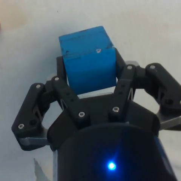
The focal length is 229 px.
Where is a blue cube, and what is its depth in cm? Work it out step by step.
Position in the image: (89, 63)
Edge pixels: (64, 66), (115, 54)
Span in the image = sqrt((115 - 64)**2 + (66 - 54)**2) = 52 px
Real span ~ 4.5 cm
Depth = focal length * real span / span in the image = 229 * 4.5 / 52 = 19.8 cm
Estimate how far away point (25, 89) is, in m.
0.383
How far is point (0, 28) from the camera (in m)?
0.322
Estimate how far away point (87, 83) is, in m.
0.218
